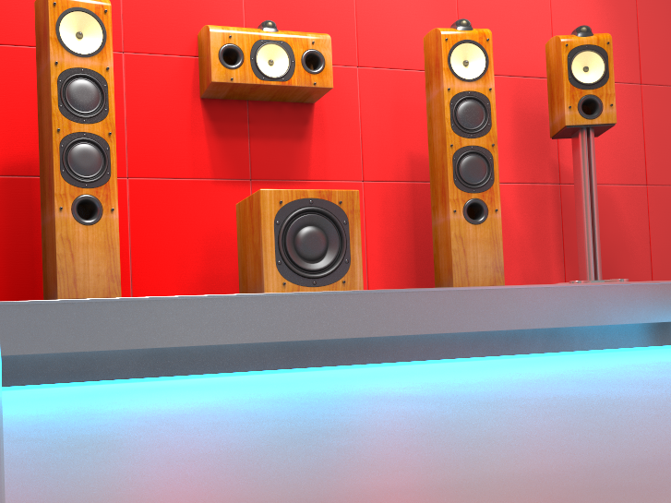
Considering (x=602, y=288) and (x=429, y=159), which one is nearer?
(x=602, y=288)

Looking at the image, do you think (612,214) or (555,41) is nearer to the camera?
(555,41)

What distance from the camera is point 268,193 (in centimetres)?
276

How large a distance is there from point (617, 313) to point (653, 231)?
49.2 inches

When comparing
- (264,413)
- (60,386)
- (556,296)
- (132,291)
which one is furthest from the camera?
(132,291)

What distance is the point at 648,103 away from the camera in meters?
4.13

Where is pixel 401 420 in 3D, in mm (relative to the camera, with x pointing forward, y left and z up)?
(1292, -105, -268)

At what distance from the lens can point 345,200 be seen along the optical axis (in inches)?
112

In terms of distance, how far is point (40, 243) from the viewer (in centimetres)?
307

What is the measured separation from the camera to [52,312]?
2316 millimetres

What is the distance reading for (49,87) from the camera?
2611mm

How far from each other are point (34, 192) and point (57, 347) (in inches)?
38.5

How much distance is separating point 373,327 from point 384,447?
1.63 metres

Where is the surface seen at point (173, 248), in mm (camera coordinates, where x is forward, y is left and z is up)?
(3243, 647, 11)

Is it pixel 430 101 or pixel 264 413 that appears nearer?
pixel 264 413

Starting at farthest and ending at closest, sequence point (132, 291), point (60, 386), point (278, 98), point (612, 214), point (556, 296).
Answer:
point (612, 214) > point (278, 98) > point (132, 291) > point (556, 296) > point (60, 386)

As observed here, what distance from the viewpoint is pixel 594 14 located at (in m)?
4.07

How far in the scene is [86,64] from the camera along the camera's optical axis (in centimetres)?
265

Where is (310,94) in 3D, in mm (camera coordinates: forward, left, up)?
(3374, 103, 639)

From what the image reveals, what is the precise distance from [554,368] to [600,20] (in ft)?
7.84

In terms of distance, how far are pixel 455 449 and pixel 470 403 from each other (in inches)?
19.8

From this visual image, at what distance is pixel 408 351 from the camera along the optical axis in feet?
9.56

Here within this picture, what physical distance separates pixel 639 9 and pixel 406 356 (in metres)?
2.36
